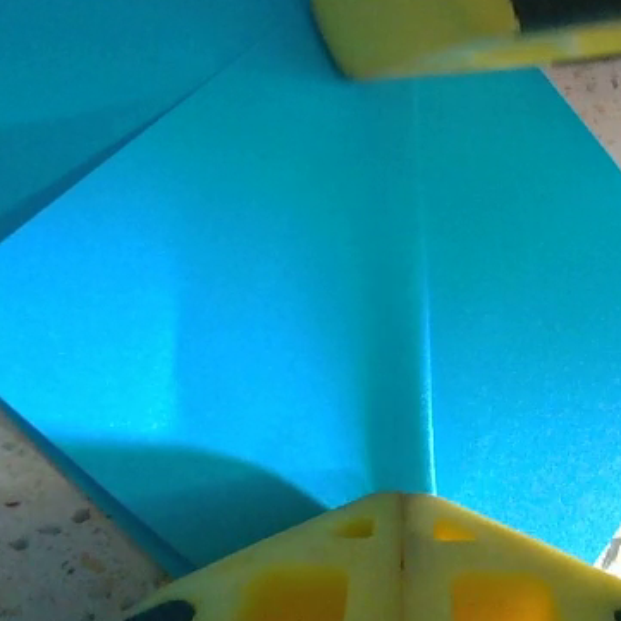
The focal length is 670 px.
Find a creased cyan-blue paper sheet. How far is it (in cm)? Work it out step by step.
Location: (329, 291)
Edges: (142, 133), (605, 542)
Span in pixels = sqrt((605 - 142)^2 + (542 - 133)^2) = 618 px
Real span ≈ 9.4 cm
Distance = focal length * real span / span in pixels = 670 * 9.4 / 618 = 10.2 cm
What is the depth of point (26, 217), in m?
0.083
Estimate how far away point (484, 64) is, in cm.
8.7
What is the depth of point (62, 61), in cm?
8.8
